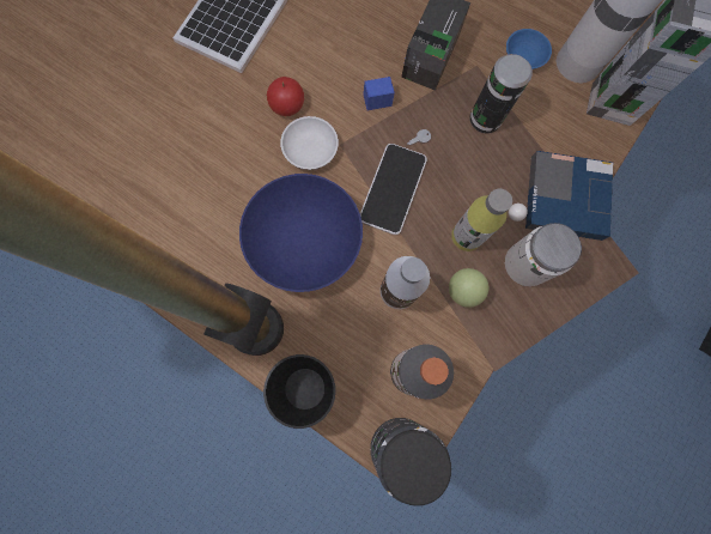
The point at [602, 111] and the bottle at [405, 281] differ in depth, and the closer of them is the bottle at [405, 281].
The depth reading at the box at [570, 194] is 74.2 centimeters.
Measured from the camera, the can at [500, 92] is 67.7 centimeters away.
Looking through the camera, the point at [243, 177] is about 75.5 centimeters away.
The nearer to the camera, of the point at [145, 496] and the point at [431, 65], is the point at [431, 65].
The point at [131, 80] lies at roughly 78.6 centimeters from the camera.
